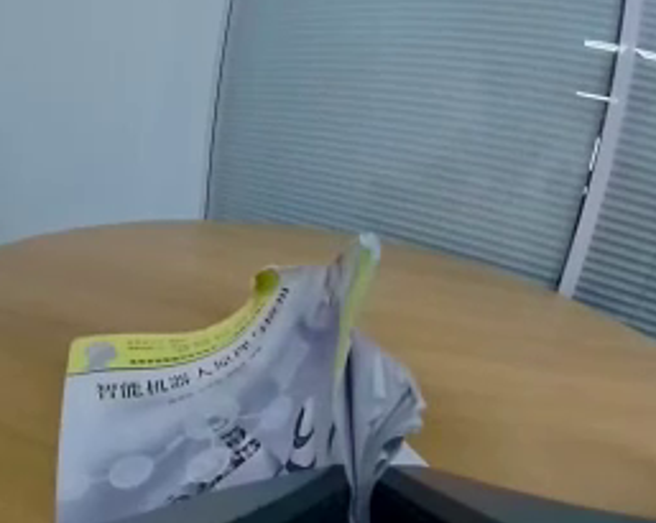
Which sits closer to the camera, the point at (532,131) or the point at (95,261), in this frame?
point at (95,261)
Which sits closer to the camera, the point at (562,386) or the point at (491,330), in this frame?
point at (562,386)
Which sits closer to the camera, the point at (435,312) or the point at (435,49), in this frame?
point at (435,312)
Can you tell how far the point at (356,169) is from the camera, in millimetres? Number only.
974
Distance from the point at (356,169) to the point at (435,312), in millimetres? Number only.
592
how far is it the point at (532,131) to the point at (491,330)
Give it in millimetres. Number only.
525
